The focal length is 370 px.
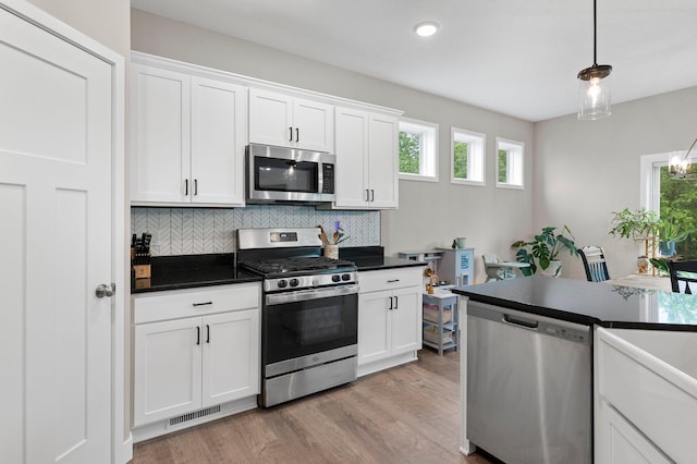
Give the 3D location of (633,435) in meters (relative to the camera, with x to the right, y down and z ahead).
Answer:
(0.92, 0.66, 1.21)

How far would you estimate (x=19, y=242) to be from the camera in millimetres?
1497

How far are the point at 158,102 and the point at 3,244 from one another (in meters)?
1.33

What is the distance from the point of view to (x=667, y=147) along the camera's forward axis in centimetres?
452

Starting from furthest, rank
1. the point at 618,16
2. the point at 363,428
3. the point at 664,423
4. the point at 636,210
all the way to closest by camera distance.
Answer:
1. the point at 636,210
2. the point at 618,16
3. the point at 363,428
4. the point at 664,423

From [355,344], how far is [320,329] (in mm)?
367

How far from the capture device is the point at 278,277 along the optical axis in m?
2.54

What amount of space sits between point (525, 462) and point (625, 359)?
0.81 meters

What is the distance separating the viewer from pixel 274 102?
2.90 m

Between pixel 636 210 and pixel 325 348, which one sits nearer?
pixel 325 348

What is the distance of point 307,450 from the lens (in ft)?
6.91

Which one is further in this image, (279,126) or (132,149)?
(279,126)

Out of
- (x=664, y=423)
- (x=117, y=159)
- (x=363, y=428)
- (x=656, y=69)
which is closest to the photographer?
(x=664, y=423)

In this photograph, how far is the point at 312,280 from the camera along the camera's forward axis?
8.79 feet

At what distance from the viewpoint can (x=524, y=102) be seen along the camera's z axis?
4887 mm

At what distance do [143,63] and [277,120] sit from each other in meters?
0.95

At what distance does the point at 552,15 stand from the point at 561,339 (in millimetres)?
2429

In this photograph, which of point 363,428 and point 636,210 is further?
point 636,210

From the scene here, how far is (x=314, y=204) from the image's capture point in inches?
134

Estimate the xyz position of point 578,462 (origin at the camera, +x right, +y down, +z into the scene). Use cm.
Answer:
(95, 95, 154)

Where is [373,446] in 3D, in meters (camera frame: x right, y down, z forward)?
(0.14, 1.23, 2.15)

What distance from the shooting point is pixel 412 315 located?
133 inches

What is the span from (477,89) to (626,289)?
3080mm
